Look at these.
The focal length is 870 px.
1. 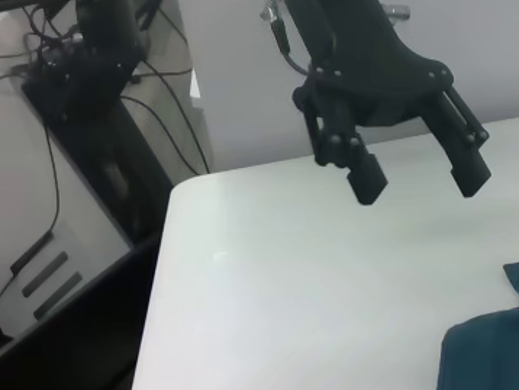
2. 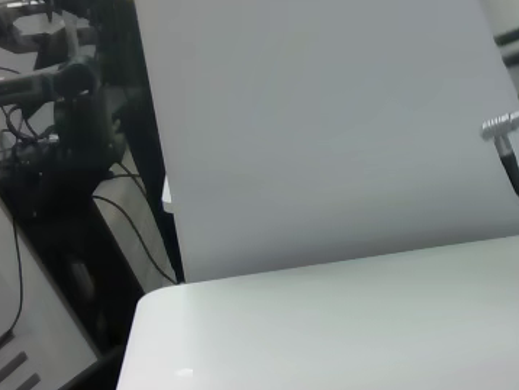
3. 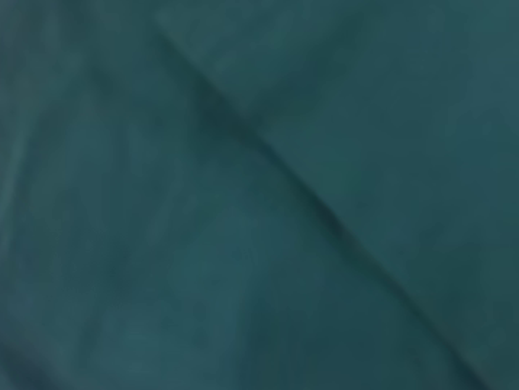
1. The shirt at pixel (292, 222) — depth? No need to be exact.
23 centimetres
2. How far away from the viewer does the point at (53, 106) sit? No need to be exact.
25 centimetres
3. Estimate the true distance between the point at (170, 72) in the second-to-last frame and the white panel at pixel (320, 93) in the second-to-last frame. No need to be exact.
14 centimetres
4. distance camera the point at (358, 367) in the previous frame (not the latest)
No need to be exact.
67 centimetres
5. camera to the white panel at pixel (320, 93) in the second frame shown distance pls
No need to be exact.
82 centimetres
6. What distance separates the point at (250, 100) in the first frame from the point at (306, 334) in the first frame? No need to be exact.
34 centimetres
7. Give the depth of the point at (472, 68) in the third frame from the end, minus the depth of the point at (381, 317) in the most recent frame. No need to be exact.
61 centimetres
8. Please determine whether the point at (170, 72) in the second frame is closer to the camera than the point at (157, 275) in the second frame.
yes
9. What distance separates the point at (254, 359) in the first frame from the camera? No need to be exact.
57 centimetres
